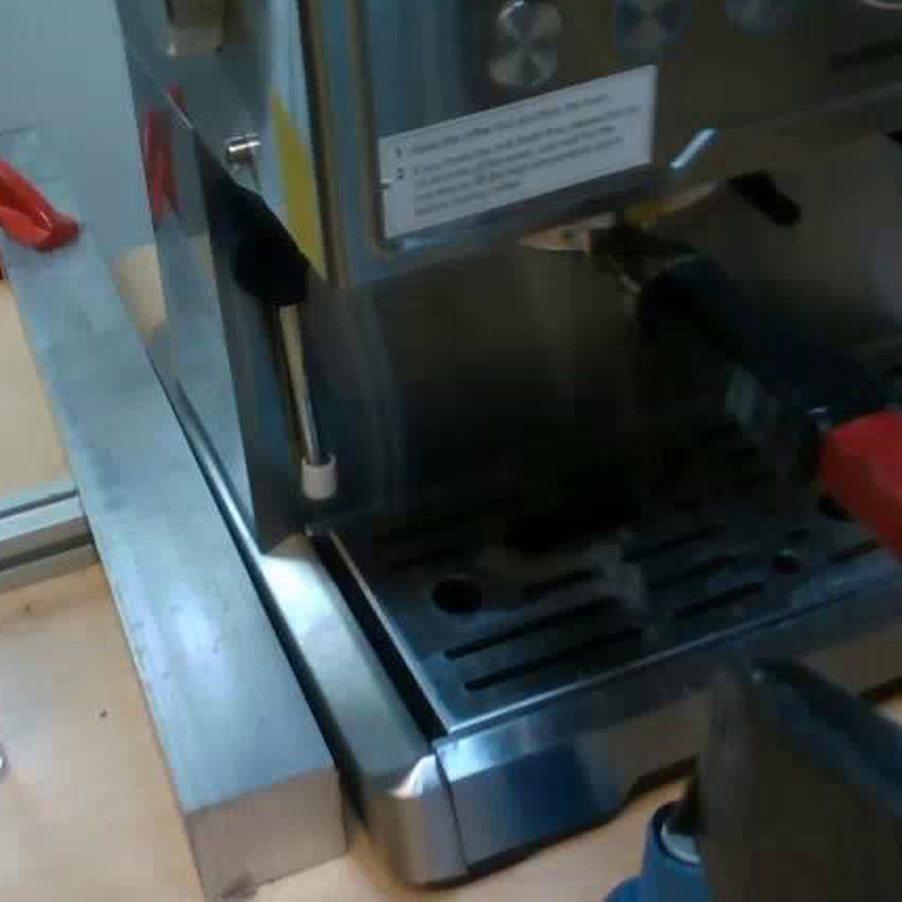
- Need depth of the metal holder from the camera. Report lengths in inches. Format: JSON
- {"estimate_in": 13.7}
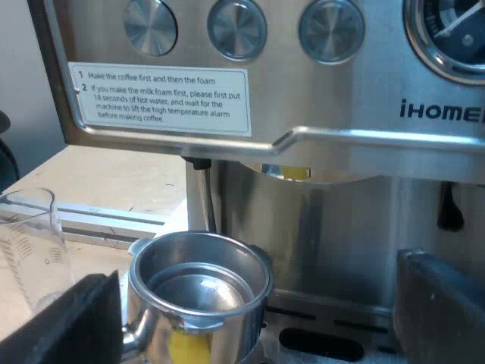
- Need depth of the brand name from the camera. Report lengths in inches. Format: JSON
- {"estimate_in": 5.8}
